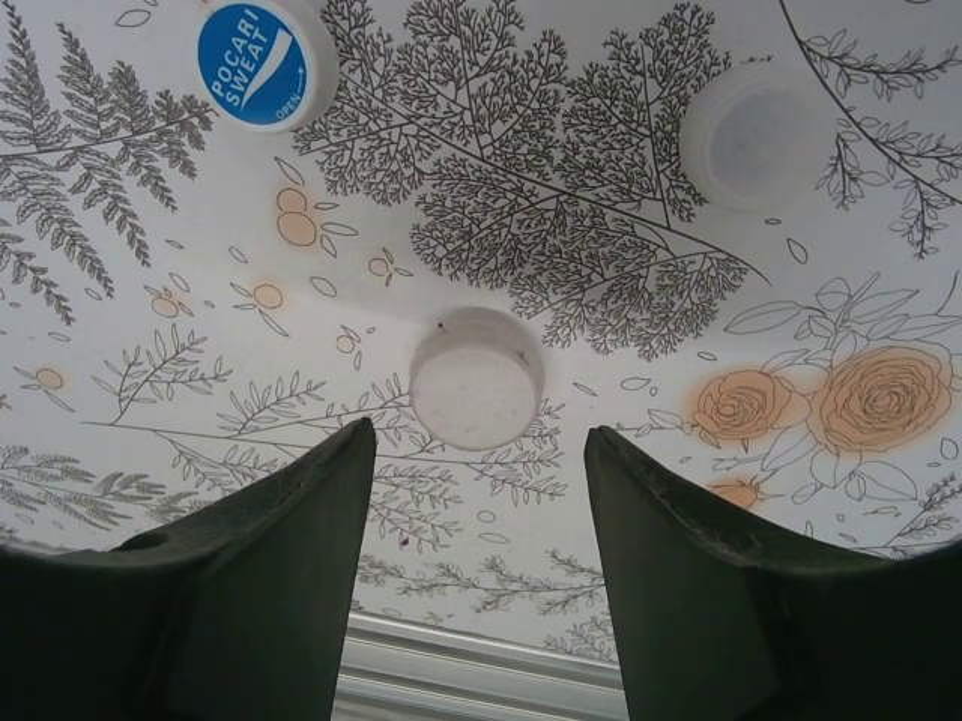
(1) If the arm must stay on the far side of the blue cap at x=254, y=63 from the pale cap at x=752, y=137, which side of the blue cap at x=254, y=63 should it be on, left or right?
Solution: left
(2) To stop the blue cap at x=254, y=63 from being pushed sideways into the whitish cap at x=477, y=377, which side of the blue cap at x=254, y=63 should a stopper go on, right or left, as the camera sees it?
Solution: right
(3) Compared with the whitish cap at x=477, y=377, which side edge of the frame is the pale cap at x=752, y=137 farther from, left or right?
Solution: left
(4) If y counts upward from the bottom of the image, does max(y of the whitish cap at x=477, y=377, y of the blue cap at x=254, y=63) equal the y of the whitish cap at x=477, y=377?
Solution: no
